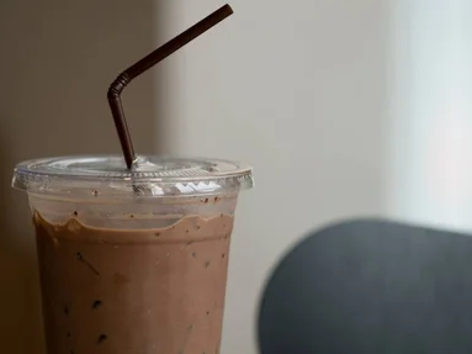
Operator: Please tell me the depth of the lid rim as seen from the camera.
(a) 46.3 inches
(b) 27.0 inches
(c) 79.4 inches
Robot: (b)
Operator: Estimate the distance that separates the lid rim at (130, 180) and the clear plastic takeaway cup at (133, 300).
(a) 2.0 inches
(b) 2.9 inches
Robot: (a)
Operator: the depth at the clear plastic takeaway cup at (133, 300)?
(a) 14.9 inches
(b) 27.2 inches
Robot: (b)
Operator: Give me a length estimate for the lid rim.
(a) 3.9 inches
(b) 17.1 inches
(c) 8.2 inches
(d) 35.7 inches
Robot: (a)
